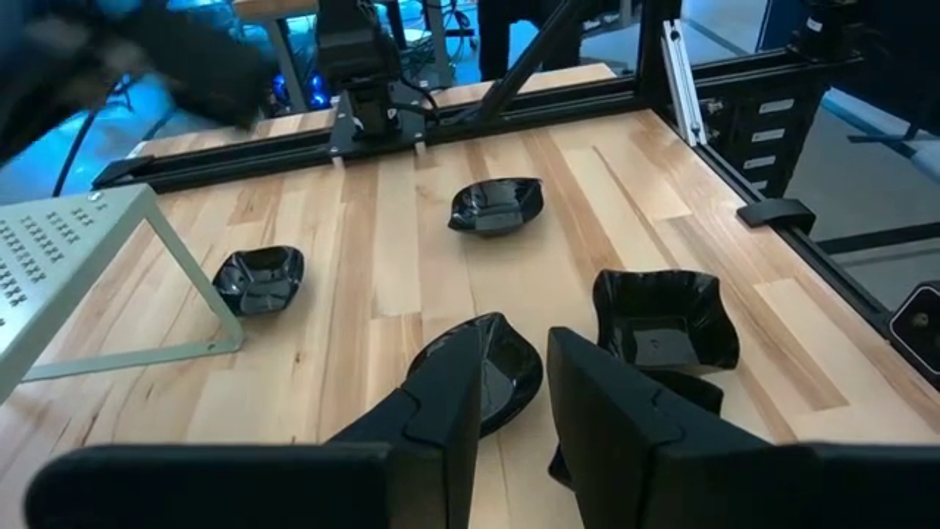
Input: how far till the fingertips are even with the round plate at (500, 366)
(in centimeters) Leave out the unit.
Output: 18.7
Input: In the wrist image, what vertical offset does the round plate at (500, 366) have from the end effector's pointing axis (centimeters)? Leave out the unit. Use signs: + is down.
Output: +11.9
